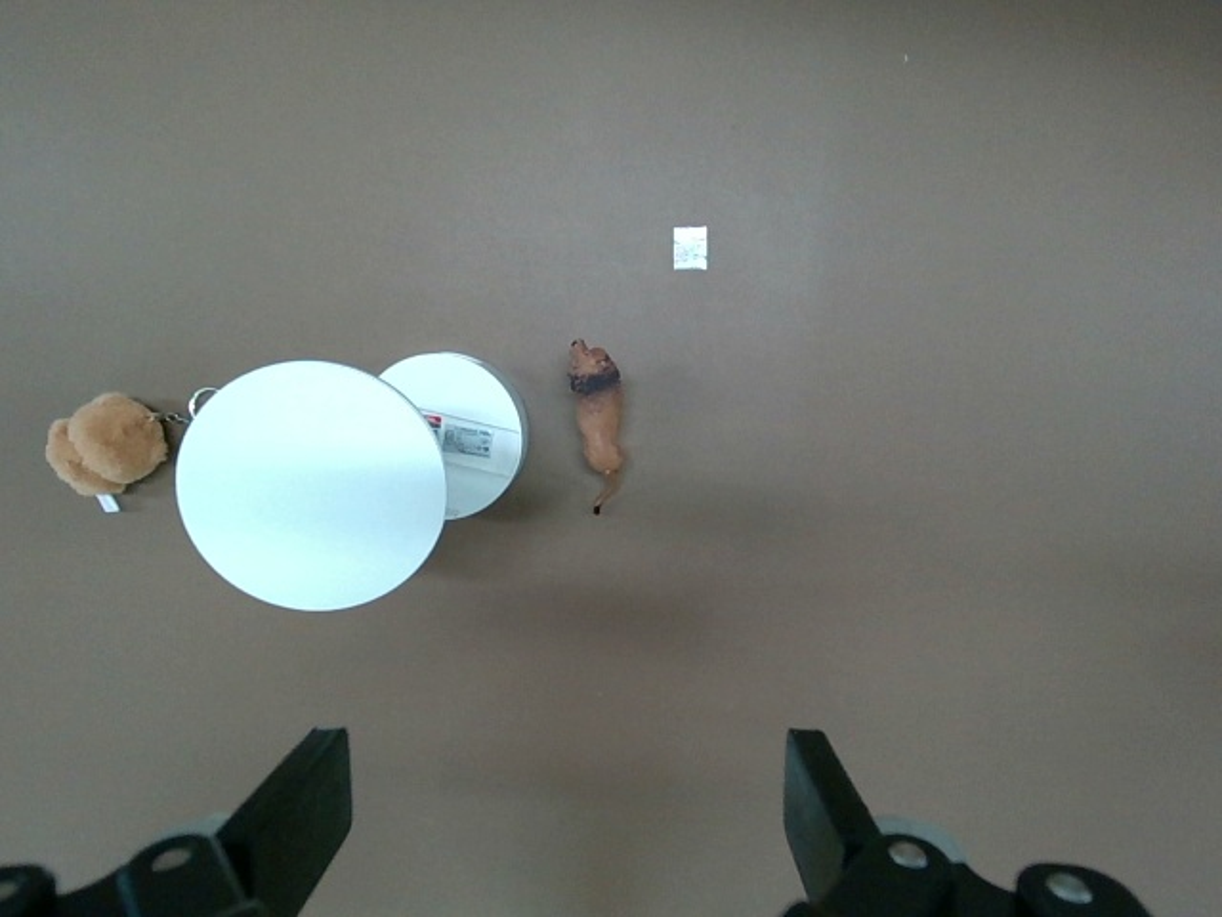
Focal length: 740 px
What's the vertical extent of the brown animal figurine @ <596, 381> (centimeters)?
I'd say 7.5 centimetres.
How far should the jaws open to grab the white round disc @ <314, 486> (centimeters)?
11.8 centimetres, roughly.
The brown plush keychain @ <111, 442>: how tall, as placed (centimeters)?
Its top is 4.2 centimetres up.
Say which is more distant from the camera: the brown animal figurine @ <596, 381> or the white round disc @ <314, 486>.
Farther: the brown animal figurine
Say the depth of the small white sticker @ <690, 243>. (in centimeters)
Somewhere near 52.8 centimetres.
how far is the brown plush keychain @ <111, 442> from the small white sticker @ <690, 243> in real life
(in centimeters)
Approximately 43.5 centimetres.
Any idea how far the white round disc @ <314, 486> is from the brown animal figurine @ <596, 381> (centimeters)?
Estimated: 19.7 centimetres.
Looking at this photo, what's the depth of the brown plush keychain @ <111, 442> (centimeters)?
It's roughly 52.1 centimetres from the lens.
